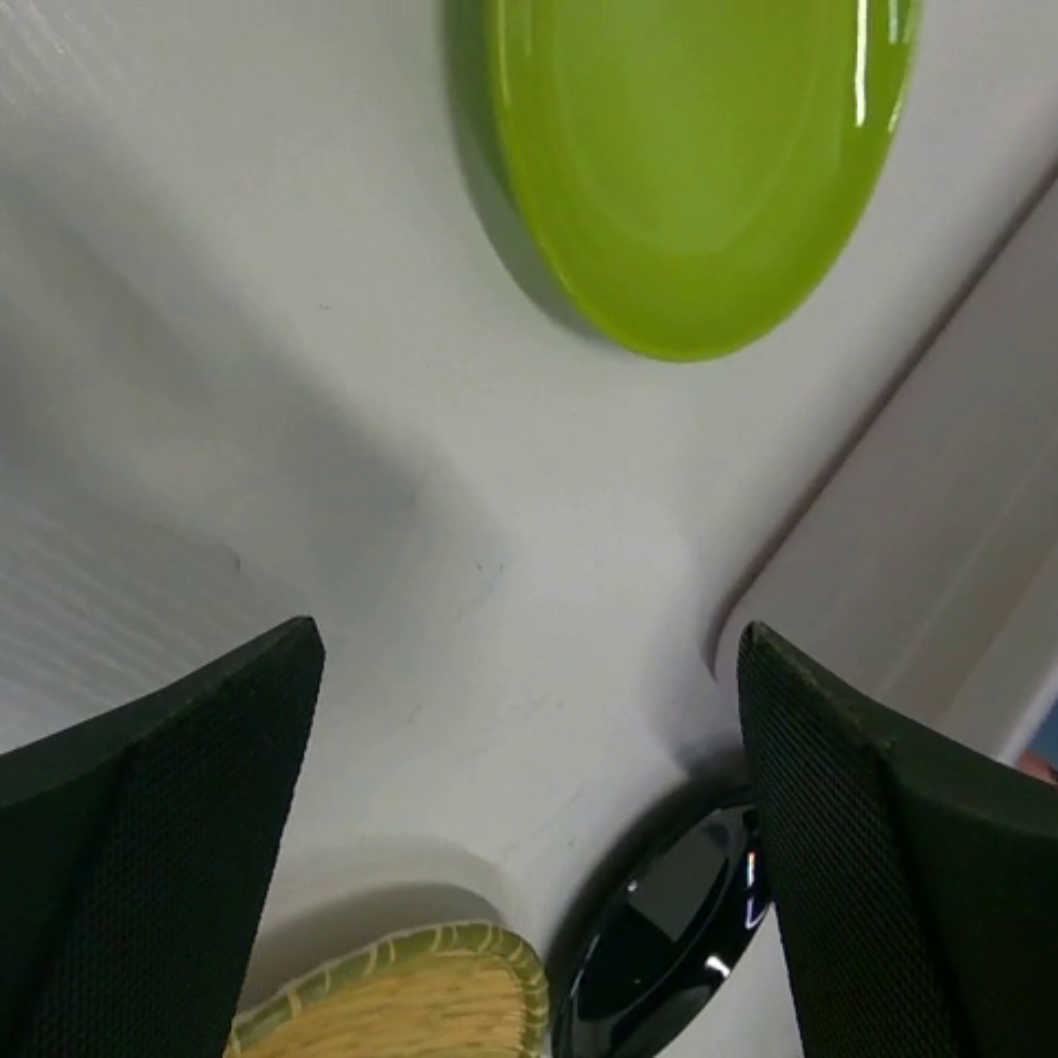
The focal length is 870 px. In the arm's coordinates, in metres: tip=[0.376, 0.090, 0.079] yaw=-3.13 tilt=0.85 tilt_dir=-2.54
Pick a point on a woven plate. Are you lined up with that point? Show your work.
Woven plate: at (441, 990)
Going straight down, the gripper lands at: (330, 517)
Error right in the image ≈ 0.014 m
Error up in the image ≈ -0.162 m
Image right, in the arm's axes = (cos(yaw), sin(yaw)) = (cos(-3.13), sin(-3.13)) = (-1.000, -0.012)
Image up, in the arm's axes = (-sin(yaw), cos(yaw)) = (0.012, -1.000)
Move = error right × image right + error up × image up = 0.014 × (-1.000, -0.012) + (-0.162) × (0.012, -1.000) = (-0.016, 0.162) m
Goal = tip + move = (0.376, 0.090) + (-0.016, 0.162) = (0.360, 0.252) m
Length of the move = √((-0.016)² + 0.162²) = 0.163 m
Lined up (within 0.02 m)? 0.163 ≥ 0.02, so no
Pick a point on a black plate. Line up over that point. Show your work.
Black plate: at (642, 957)
Going straight down, the gripper lands at: (330, 517)
Error right in the image ≈ 0.118 m
Error up in the image ≈ -0.242 m
Image right, in the arm's axes = (cos(yaw), sin(yaw)) = (cos(-3.13), sin(-3.13)) = (-1.000, -0.012)
Image up, in the arm's axes = (-sin(yaw), cos(yaw)) = (0.012, -1.000)
Move = error right × image right + error up × image up = 0.118 × (-1.000, -0.012) + (-0.242) × (0.012, -1.000) = (-0.121, 0.241) m
Goal = tip + move = (0.376, 0.090) + (-0.121, 0.241) = (0.255, 0.331) m
Length of the move = √((-0.121)² + 0.241²) = 0.270 m
Already lined up (within 0.02 m)? 0.270 ≥ 0.02, so no
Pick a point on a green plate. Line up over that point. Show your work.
Green plate: at (697, 144)
Going straight down, the gripper lands at: (330, 517)
Error right in the image ≈ 0.105 m
Error up in the image ≈ 0.075 m
Image right, in the arm's axes = (cos(yaw), sin(yaw)) = (cos(-3.13), sin(-3.13)) = (-1.000, -0.012)
Image up, in the arm's axes = (-sin(yaw), cos(yaw)) = (0.012, -1.000)
Move = error right × image right + error up × image up = 0.105 × (-1.000, -0.012) + 0.075 × (0.012, -1.000) = (-0.104, -0.076) m
Goal = tip + move = (0.376, 0.090) + (-0.104, -0.076) = (0.272, 0.014) m
Length of the move = √((-0.104)² + (-0.076)²) = 0.129 m
Already lined up (within 0.02 m)? 0.129 ≥ 0.02, so no
